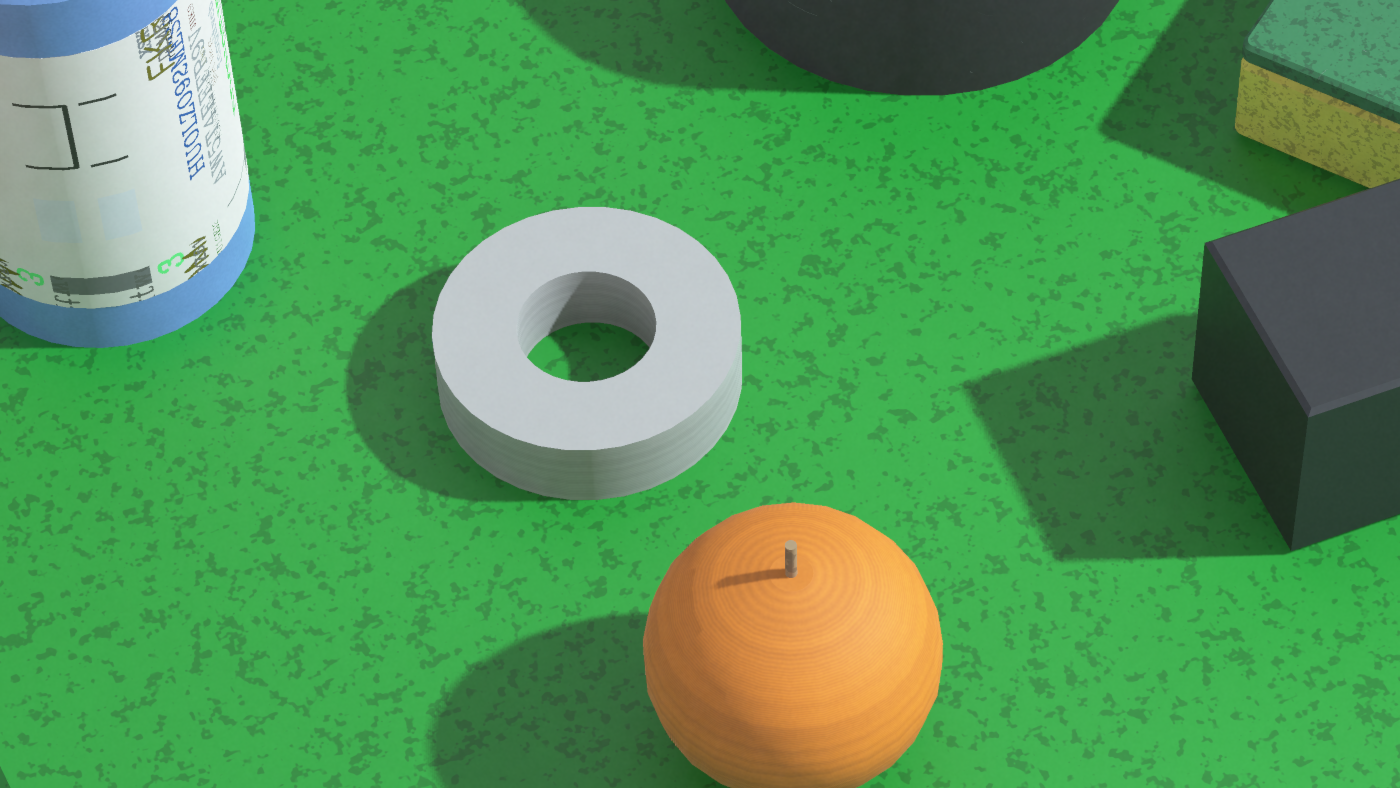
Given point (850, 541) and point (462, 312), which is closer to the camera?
point (850, 541)

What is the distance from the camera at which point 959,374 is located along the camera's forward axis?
107.9cm

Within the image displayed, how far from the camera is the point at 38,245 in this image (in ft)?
3.483

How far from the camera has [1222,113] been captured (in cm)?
112.4

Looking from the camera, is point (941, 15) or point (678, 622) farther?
point (941, 15)

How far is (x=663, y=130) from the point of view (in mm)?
1125

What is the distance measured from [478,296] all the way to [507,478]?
43mm

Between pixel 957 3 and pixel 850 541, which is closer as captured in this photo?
pixel 850 541

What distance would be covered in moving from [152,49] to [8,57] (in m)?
0.032

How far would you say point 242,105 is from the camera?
113.4cm

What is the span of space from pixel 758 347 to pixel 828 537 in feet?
0.367

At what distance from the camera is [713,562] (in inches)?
38.63

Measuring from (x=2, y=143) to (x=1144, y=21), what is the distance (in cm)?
28.7

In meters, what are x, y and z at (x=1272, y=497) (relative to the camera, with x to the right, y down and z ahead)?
(0.128, 0.023, 1.045)

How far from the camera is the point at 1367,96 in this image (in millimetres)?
1083

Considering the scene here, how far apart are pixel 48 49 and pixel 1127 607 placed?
267mm

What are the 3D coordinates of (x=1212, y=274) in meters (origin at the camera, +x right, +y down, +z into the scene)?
(0.114, -0.026, 1.036)

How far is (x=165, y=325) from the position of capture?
1089mm

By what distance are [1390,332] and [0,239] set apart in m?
0.315

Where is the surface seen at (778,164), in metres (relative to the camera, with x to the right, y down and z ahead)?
(0.019, -0.055, 1.118)

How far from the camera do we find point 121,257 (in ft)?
3.494
